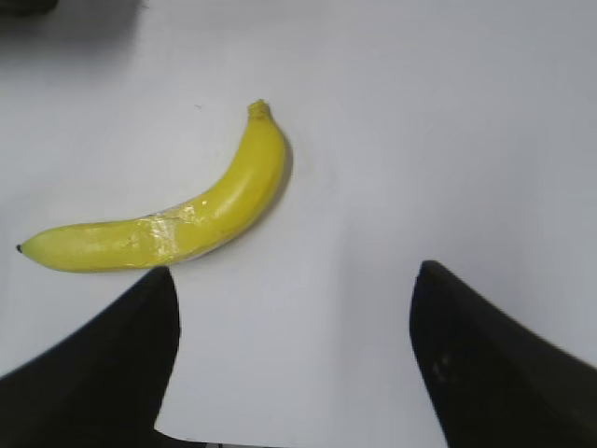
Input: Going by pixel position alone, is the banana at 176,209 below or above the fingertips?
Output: Above
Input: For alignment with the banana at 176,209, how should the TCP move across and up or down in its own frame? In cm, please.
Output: Left by 7.1 centimetres, down by 4.5 centimetres
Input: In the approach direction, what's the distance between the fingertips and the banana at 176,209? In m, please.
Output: About 0.159 metres
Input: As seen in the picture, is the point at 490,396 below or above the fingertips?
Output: Below
